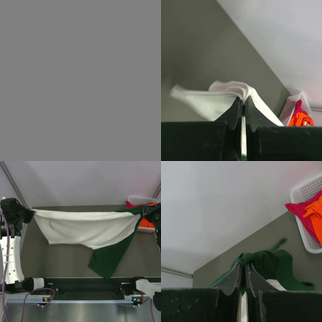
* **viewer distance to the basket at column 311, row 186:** 23 in
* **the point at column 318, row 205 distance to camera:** 19 in
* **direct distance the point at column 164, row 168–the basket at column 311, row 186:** 23 in
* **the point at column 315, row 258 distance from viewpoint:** 20 in
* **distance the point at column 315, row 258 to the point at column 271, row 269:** 17 in
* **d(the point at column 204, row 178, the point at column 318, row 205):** 18 in
